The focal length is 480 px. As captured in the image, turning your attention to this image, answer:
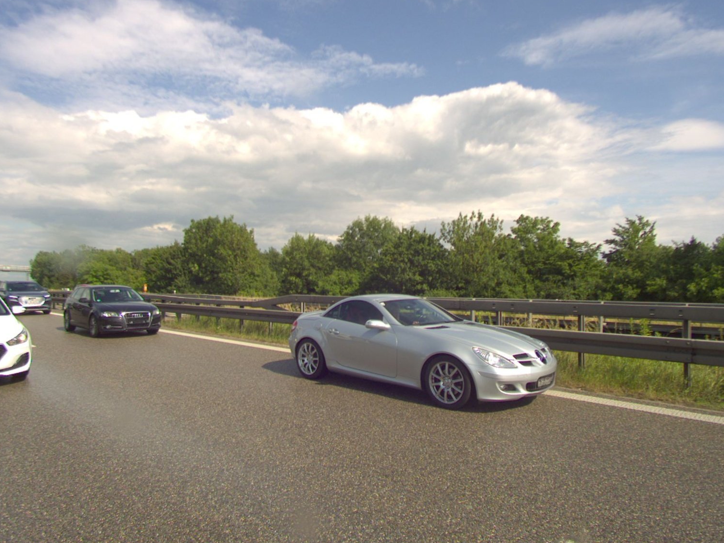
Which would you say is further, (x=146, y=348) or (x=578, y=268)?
(x=578, y=268)

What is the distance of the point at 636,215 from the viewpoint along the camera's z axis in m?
42.2

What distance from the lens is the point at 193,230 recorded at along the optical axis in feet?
230

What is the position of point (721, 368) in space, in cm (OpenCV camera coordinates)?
(509, 134, 713)

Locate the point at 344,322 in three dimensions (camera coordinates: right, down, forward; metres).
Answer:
(-0.25, 0.67, 6.53)

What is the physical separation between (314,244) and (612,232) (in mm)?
27932

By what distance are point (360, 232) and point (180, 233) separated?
3370 centimetres

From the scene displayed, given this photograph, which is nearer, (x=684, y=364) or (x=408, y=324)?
(x=408, y=324)

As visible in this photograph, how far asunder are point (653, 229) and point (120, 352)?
4391 cm

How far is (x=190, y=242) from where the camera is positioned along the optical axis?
224 ft

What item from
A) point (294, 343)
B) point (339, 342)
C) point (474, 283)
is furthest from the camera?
point (474, 283)

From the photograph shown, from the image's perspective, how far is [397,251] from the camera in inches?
1567

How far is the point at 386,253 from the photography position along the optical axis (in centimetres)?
4223

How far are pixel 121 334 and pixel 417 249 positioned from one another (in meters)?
28.5

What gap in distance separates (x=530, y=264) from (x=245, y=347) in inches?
1233

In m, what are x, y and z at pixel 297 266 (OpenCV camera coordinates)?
(-6.90, -0.53, 50.53)

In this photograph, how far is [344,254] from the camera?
2070 inches

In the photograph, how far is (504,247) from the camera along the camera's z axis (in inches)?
1795

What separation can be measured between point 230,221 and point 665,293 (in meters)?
50.0

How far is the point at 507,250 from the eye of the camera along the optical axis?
40.9 metres

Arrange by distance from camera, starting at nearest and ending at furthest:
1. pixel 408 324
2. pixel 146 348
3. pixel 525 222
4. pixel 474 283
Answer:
pixel 408 324, pixel 146 348, pixel 474 283, pixel 525 222

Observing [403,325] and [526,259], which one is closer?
[403,325]

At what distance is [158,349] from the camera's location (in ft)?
34.4
